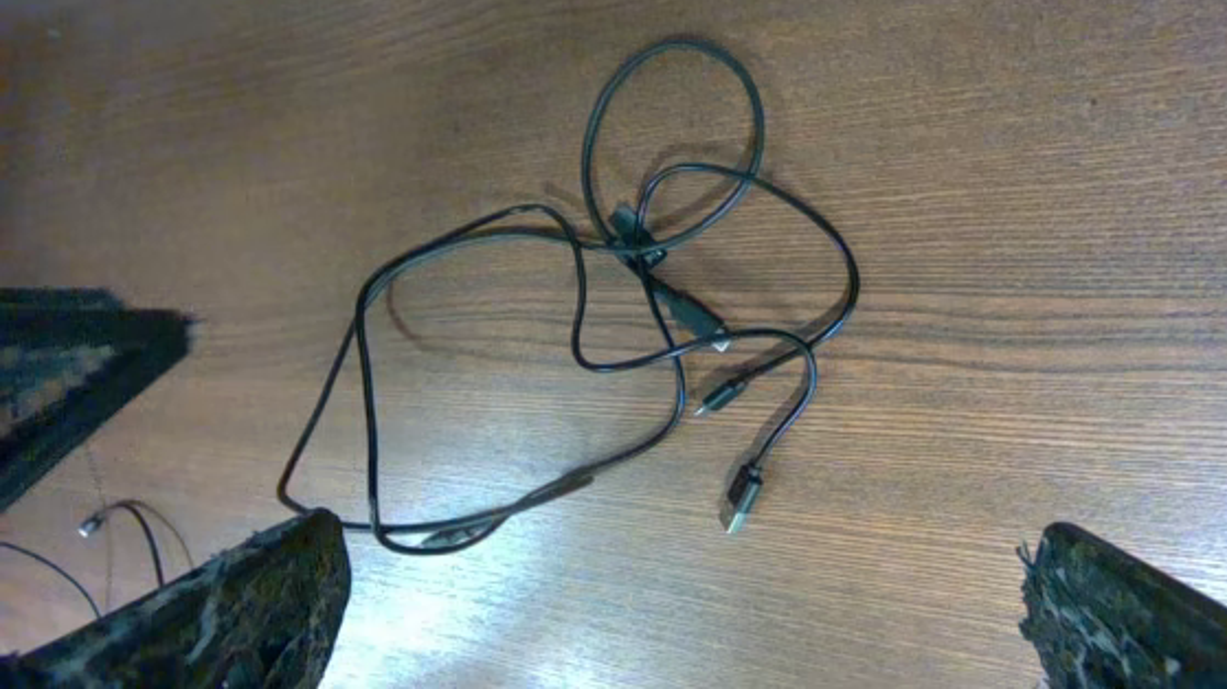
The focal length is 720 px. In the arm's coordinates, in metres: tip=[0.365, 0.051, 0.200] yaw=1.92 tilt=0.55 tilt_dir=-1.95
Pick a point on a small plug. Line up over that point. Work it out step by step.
Small plug: at (743, 492)
Where the gripper would land: (919, 346)
Error right in the image ≈ -0.073 m
Error up in the image ≈ -0.069 m
Image right, in the arm's axes = (cos(yaw), sin(yaw)) = (cos(1.92), sin(1.92)) = (-0.342, 0.940)
Image up, in the arm's axes = (-sin(yaw), cos(yaw)) = (-0.940, -0.342)
Move = error right × image right + error up × image up = -0.073 × (-0.342, 0.940) + (-0.069) × (-0.940, -0.342) = (0.090, -0.045) m
Target = tip + move = (0.365, 0.051) + (0.090, -0.045) = (0.455, 0.006) m
Length of the move = √(0.090² + (-0.045)²) = 0.101 m
Lined up already (within 0.02 m)? 0.101 ≥ 0.02, so no
